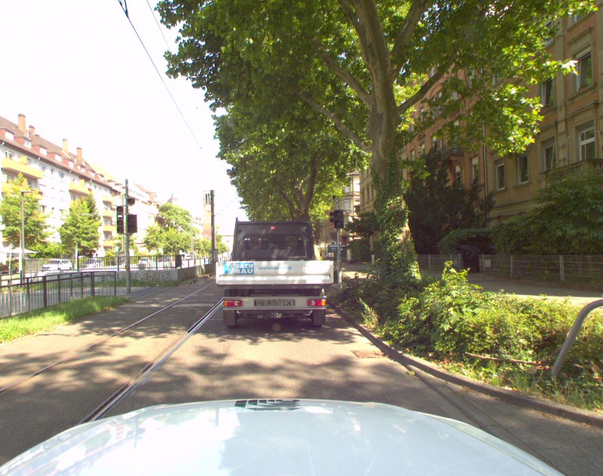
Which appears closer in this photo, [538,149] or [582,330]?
[582,330]

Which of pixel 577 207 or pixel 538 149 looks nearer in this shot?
pixel 577 207

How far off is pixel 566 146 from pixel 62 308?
2327 cm

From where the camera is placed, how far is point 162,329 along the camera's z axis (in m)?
7.68

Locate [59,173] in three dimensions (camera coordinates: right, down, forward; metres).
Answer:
(-37.12, -9.80, 57.16)

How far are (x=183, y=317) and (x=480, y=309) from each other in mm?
6384

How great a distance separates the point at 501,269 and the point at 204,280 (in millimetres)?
15281

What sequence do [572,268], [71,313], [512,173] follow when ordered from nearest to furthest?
[71,313], [572,268], [512,173]

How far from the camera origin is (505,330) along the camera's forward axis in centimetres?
491

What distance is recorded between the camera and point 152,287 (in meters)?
17.5

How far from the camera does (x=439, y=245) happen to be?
22.8 meters

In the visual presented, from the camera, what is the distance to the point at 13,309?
8355 millimetres

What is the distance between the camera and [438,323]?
541 cm

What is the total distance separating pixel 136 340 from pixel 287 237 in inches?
163

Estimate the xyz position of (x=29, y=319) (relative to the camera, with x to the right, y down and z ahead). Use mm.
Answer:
(-5970, 1755, 8022)

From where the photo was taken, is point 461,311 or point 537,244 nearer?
point 461,311

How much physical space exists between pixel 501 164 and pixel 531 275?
536 inches

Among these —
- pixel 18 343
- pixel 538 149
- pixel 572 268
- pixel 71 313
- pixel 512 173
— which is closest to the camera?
pixel 18 343

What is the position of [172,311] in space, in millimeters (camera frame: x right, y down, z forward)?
(-3465, 1941, 10129)

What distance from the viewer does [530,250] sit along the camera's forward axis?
53.1ft

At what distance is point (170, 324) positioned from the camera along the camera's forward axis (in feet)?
27.2

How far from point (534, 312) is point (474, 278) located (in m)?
13.5

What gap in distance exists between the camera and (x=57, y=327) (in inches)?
308
